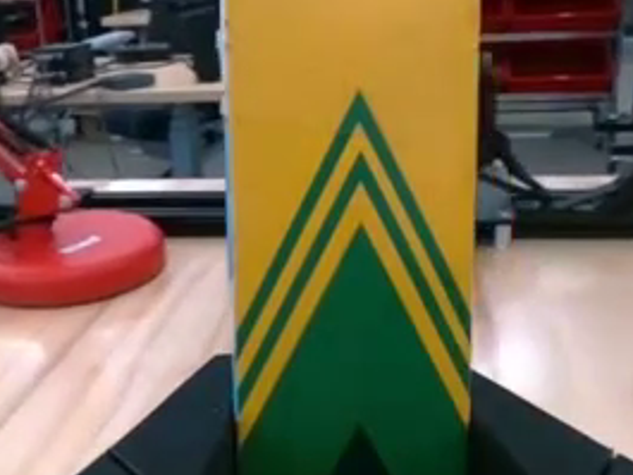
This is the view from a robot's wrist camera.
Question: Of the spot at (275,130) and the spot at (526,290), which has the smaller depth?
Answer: the spot at (275,130)

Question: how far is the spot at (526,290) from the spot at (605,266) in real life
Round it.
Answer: 8 cm

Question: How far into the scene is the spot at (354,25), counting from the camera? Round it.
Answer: 8 cm

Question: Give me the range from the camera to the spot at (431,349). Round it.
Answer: 8 cm

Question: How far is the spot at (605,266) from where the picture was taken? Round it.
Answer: 58 cm

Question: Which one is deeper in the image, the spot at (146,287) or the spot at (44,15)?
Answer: the spot at (44,15)

